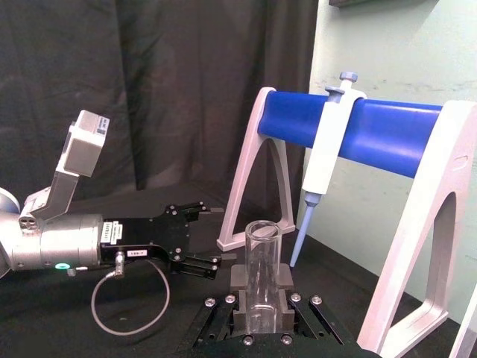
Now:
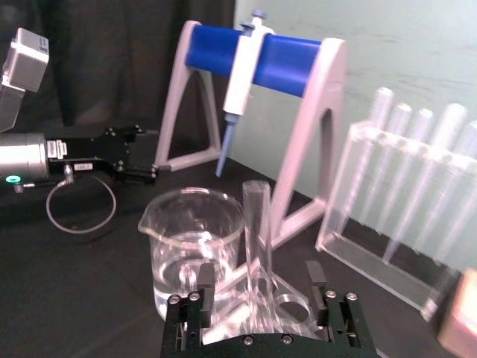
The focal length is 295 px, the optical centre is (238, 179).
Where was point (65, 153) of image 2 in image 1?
[120, 237]
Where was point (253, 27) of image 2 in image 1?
[342, 93]
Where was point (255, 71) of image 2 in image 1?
[342, 142]
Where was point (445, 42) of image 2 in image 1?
out of view
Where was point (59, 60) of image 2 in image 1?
[138, 128]
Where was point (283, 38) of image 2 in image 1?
[382, 103]
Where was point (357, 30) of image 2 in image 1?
[462, 85]
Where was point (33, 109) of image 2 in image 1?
[110, 174]
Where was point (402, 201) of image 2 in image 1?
out of view
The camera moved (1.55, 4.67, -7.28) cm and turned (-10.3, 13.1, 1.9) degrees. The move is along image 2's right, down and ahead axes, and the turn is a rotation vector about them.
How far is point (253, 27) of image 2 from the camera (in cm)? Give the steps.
Same point in image 1: (342, 93)
Lens distortion: small
Without the rotation = (342, 93) rotated by (10.3, -13.1, -1.9) degrees = (271, 35)
Disparity in x = 271 - 253 = 18 px
Pixels from centre = 271 - 238 = 33 px
Depth = (focal length * move right - pixels from centre * move ahead) / disparity = (295 * 1.55 - 33 * (-7.28)) / 18 = (457.25 - (-240.24)) / 18 = 697.49 / 18 = 38.7 cm
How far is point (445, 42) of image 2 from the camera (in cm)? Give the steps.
Same point in image 1: out of view, so can't triangulate
Estimated depth: about 58.7 cm
